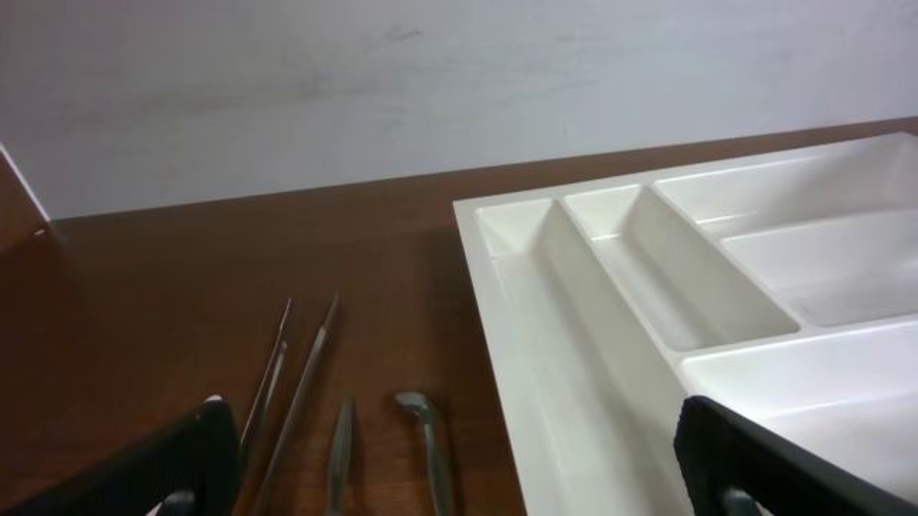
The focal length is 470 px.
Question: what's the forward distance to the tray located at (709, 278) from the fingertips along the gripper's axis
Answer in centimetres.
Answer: about 22.4 cm

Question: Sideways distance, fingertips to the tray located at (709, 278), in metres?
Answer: 0.180 m right

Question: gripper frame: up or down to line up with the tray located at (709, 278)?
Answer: down

